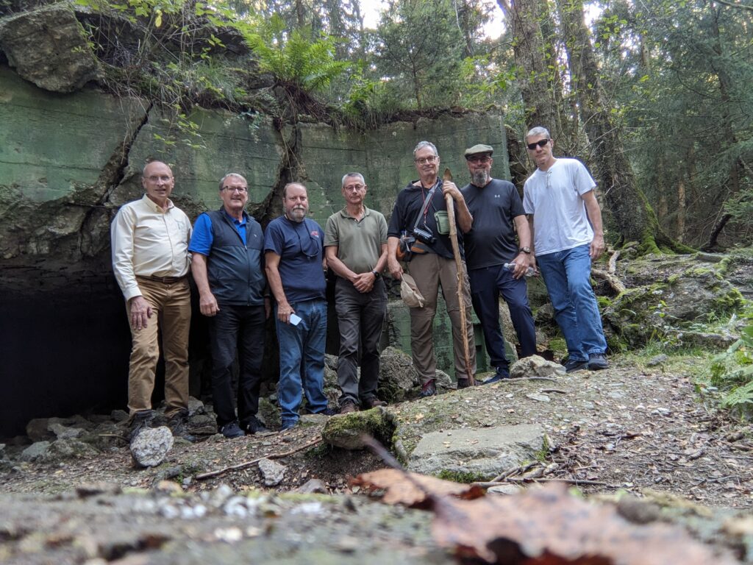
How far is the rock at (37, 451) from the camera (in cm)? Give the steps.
Opposite edges: (21, 454), (50, 448)
Actual size ~ 25.5 cm
Size in the image = sqrt((50 - 21)**2 + (454 - 448)**2) = 30 px
Focal length ~ 550 px
Depth = focal length * actual size / size in the image = 550 * 25.5 / 30 = 467.5 cm
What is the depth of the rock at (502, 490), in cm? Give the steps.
Opposite edges: (486, 488), (522, 488)
Actual size ~ 16.2 cm
Size in the image = 522 - 486 = 36 px
Depth = focal length * actual size / size in the image = 550 * 16.2 / 36 = 247.5 cm
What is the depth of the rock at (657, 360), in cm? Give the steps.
Opposite edges: (646, 365), (667, 356)
Actual size ~ 20.9 cm
Size in the image = sqrt((667 - 646)**2 + (365 - 356)**2) = 23 px
Depth = focal length * actual size / size in the image = 550 * 20.9 / 23 = 499.8 cm
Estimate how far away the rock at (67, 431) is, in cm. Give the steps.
Opposite edges: (48, 429), (82, 430)
Actual size ~ 35.5 cm
Size in the image = sqrt((82 - 48)**2 + (430 - 429)**2) = 34 px
Depth = focal length * actual size / size in the image = 550 * 35.5 / 34 = 574.3 cm
